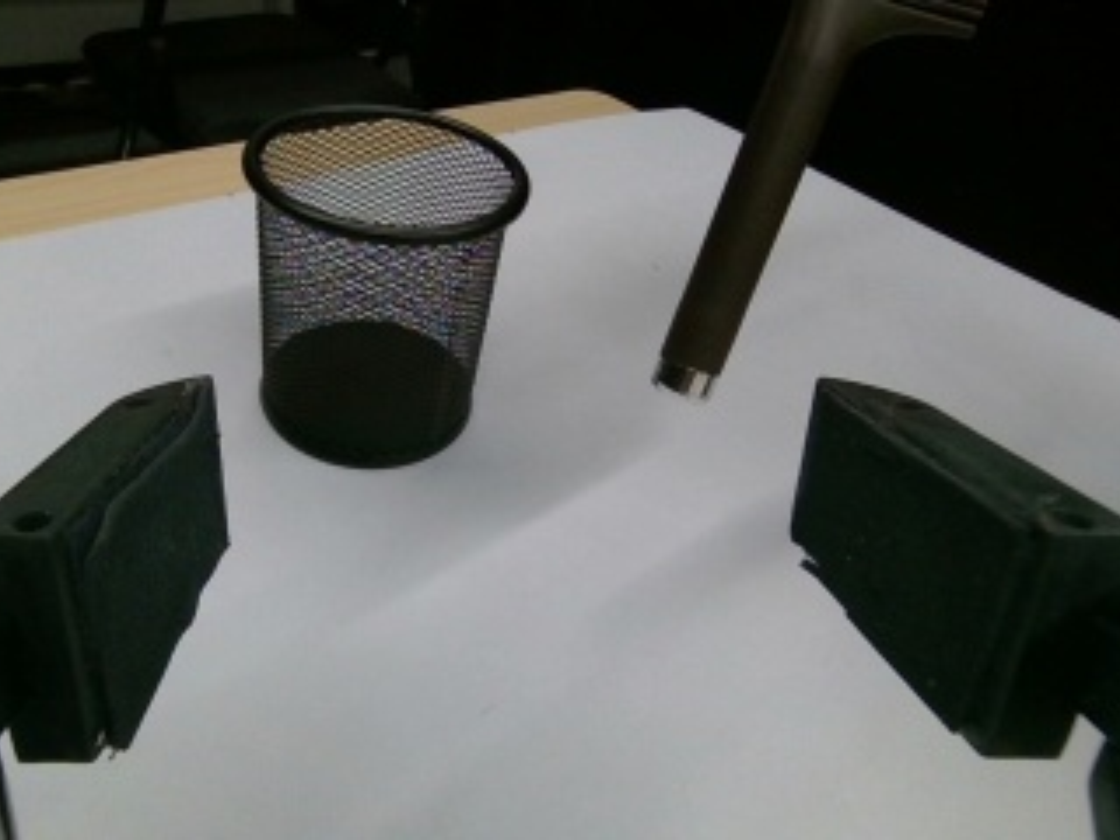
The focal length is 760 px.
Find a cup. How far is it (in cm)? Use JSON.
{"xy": [393, 190], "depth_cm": 27.8}
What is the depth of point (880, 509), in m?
0.087
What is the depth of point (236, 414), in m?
0.284
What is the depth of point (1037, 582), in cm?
6.9
